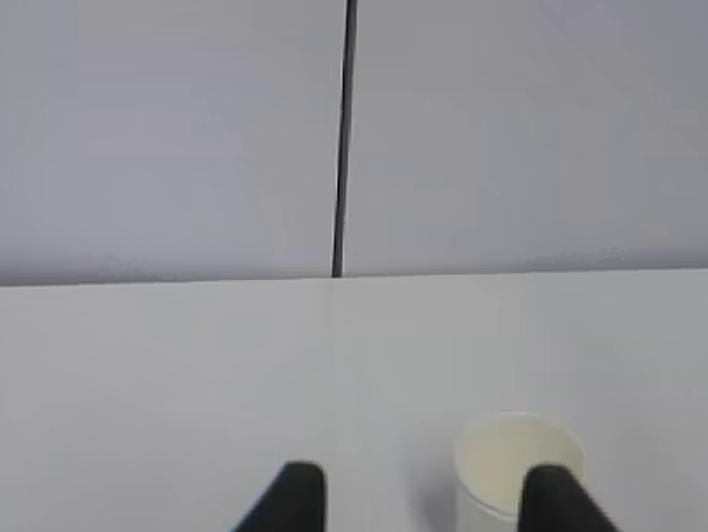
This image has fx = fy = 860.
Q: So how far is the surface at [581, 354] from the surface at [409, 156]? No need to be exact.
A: 20 cm
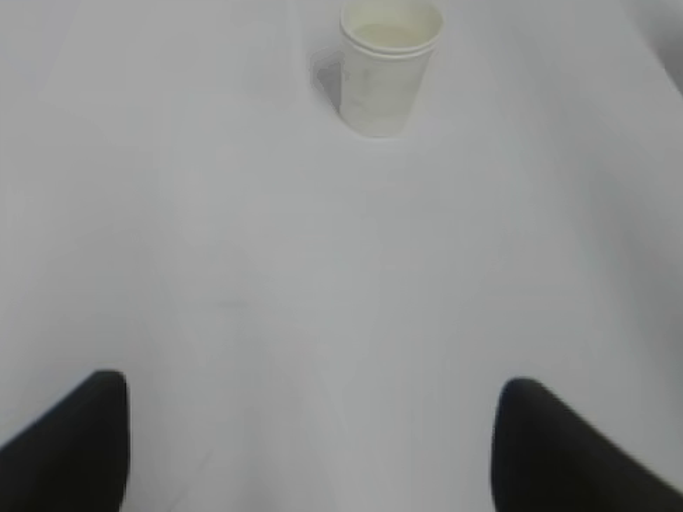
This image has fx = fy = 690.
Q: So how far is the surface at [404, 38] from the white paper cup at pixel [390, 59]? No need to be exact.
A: 5 cm
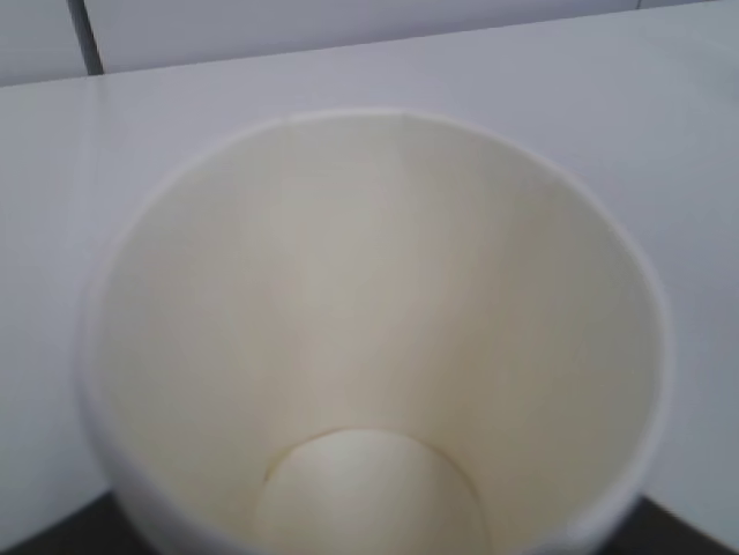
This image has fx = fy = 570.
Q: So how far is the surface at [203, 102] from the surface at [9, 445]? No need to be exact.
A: 19 cm
